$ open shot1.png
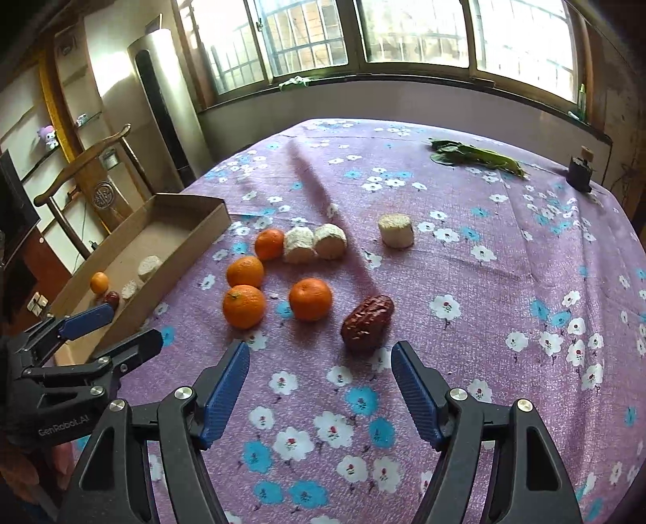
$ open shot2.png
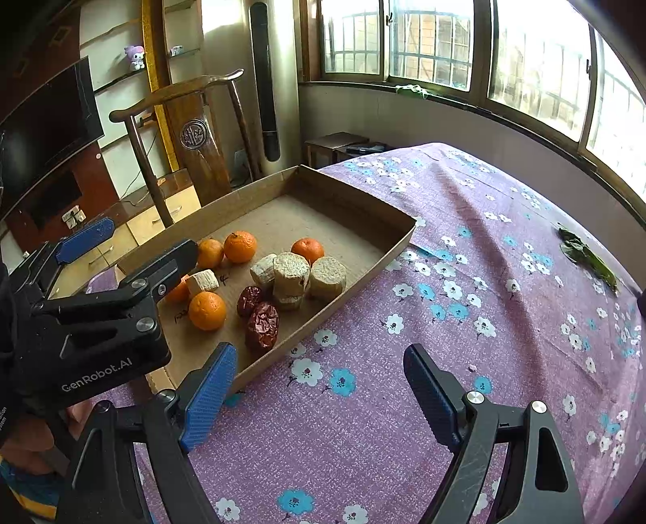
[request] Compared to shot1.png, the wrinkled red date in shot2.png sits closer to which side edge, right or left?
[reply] left
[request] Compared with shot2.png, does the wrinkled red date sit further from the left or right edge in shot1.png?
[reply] left
